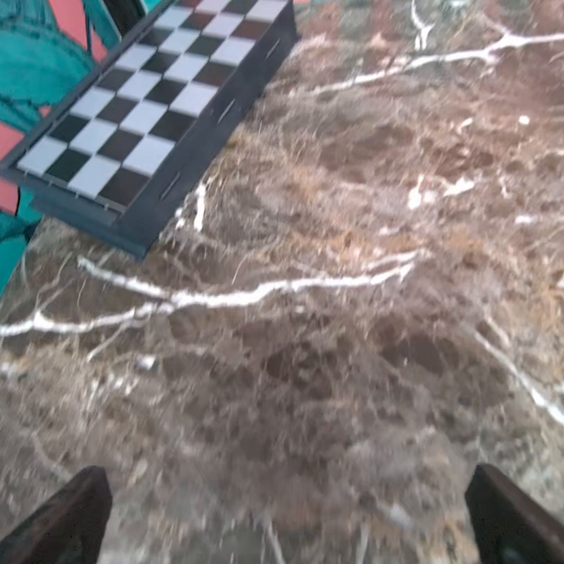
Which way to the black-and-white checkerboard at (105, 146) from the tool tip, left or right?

Left

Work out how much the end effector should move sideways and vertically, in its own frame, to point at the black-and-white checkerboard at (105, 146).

Left 0.12 m / up 0.05 m

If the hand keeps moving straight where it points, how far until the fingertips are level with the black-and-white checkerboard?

0.20 m

